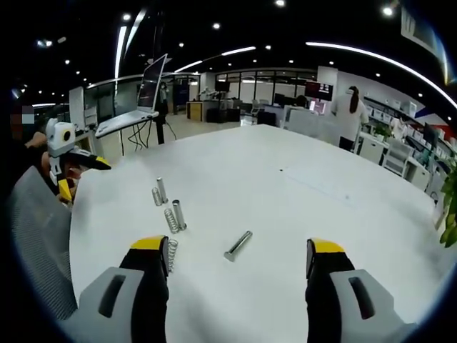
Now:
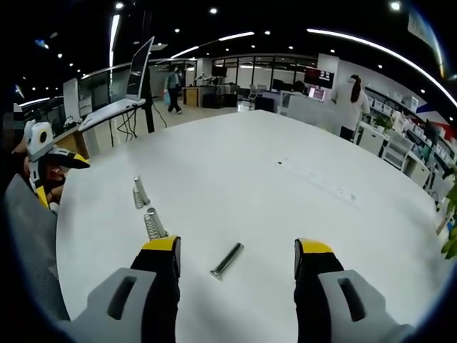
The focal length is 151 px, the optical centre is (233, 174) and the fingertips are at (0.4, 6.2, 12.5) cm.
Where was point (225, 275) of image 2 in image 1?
[237, 256]
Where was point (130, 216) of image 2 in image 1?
[148, 213]
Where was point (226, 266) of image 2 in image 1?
[238, 248]
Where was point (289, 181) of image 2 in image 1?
[292, 185]
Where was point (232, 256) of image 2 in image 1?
[243, 241]
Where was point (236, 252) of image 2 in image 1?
[246, 237]
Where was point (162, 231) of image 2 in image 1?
[182, 223]
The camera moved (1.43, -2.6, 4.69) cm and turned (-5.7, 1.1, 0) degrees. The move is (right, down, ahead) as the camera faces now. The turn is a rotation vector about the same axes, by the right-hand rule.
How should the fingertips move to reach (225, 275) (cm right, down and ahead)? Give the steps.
In image 1: (237, 256)
Lens distortion: too large to triangulate
Depth by eye ≈ 16.0 cm
Right of the camera ≈ -1.1 cm
Down from the camera ≈ 12.7 cm
From the fingertips = (right, down, depth) - fingertips = (-1.1, 12.7, 16.0) - (0.4, 6.2, 12.5) = (-1.5, 6.5, 3.5) cm
Would the fingertips close on that exact spot? no
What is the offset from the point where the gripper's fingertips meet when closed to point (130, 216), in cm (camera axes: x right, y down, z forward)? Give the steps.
In image 1: (148, 213)
Lens distortion: too large to triangulate
Depth by eye ≈ 21.7 cm
Right of the camera ≈ -18.6 cm
Down from the camera ≈ 7.6 cm
From the fingertips = (right, down, depth) - fingertips = (-18.6, 7.6, 21.7) - (0.4, 6.2, 12.5) = (-19.0, 1.4, 9.2) cm
Would the fingertips close on that exact spot? no
